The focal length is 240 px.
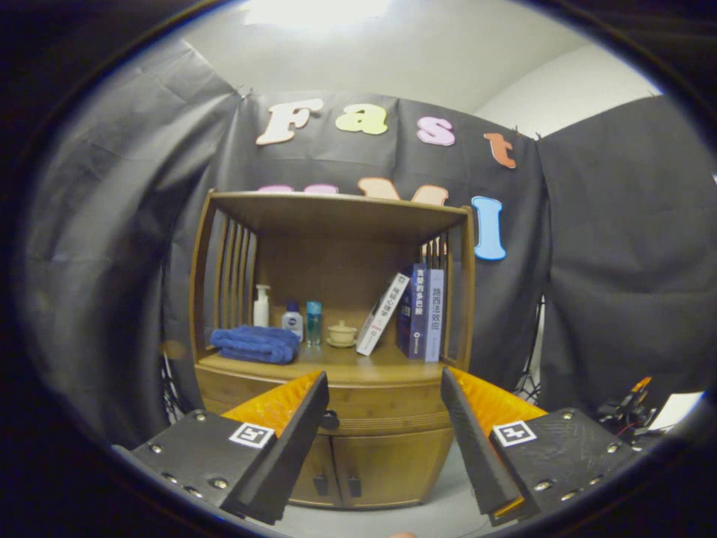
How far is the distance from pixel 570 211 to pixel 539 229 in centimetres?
21.4

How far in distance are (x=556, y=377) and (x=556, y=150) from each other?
56.15 inches

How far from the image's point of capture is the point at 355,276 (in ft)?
2.523

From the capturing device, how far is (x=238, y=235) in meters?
0.624

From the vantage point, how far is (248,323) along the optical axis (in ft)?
2.198

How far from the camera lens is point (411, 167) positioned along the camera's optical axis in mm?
938

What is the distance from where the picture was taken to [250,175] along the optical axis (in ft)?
2.833

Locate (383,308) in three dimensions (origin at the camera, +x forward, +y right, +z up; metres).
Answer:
(0.588, 0.060, -0.110)

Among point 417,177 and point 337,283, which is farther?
point 417,177

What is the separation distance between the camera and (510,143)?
1.051 metres

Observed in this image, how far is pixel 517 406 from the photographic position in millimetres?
76

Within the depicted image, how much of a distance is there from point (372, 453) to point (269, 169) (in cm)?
108.8

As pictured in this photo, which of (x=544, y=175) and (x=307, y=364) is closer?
(x=307, y=364)

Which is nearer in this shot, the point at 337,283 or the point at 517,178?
the point at 337,283

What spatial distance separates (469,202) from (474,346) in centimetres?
68.3

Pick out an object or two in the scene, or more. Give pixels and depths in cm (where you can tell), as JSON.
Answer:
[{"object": "white sheet", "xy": [676, 412]}, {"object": "small lidded cup", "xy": [342, 333], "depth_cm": 63.4}, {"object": "folded blue towel", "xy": [254, 344], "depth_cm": 44.8}, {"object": "white pump bottle", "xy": [262, 306], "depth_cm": 66.0}, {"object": "countertop", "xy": [361, 364], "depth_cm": 50.4}]

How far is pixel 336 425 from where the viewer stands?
1.151ft

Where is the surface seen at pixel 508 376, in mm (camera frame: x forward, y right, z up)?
(908, 710, -600)
